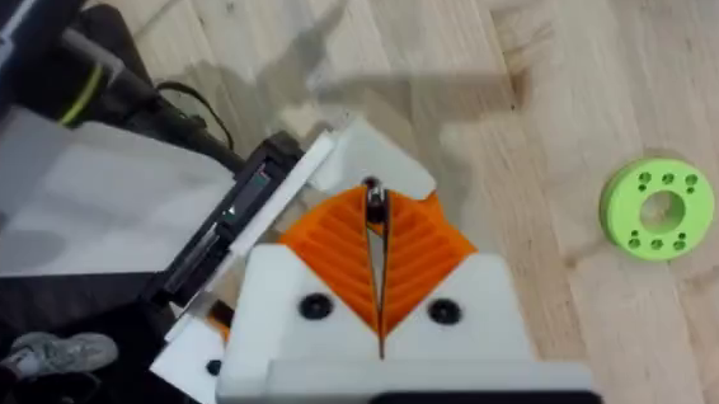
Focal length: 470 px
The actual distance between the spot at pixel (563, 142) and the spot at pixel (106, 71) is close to 36.6 cm.
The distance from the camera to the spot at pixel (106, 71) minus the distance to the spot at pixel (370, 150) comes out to -10.2 cm.
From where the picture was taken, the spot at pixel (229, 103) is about 39.8 cm away.
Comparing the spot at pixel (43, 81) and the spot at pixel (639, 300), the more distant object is the spot at pixel (639, 300).
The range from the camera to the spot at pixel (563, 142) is 39.4 cm.
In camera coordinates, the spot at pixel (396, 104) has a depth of 39.3 cm.
